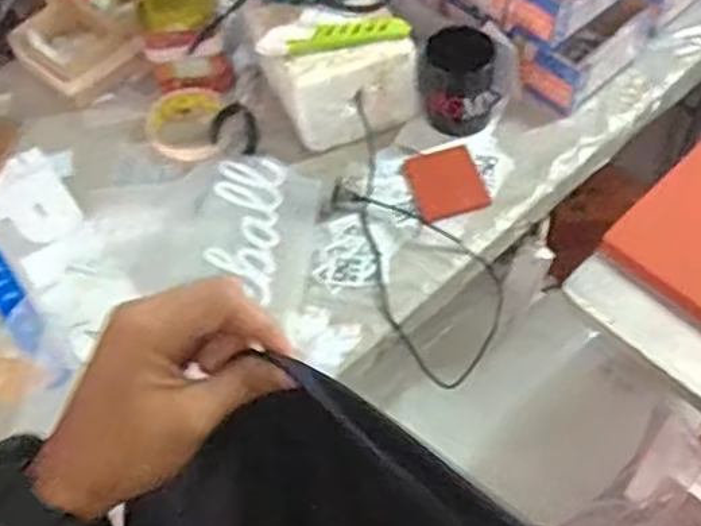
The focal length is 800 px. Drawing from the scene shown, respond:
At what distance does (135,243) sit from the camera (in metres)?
0.90

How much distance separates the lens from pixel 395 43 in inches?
34.87

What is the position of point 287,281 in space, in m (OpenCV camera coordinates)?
(-0.059, 0.019, 0.848)

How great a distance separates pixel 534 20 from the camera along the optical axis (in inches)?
34.63

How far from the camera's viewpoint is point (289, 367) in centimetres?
38.6

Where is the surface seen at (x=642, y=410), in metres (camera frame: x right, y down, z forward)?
(0.398, 0.201, 1.036)

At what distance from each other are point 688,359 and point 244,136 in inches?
22.87

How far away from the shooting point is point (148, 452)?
380mm

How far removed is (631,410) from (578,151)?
37.6 cm

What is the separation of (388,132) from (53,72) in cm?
39.2

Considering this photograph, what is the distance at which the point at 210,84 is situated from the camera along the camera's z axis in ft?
3.28

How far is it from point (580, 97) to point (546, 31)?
0.335ft

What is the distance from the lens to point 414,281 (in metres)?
0.84

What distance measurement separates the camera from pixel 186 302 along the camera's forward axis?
374 mm

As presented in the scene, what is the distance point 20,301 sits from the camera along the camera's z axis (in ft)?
2.89

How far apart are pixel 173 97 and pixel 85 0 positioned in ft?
0.62

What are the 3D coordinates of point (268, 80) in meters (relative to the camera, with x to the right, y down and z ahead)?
(-0.092, -0.222, 1.020)
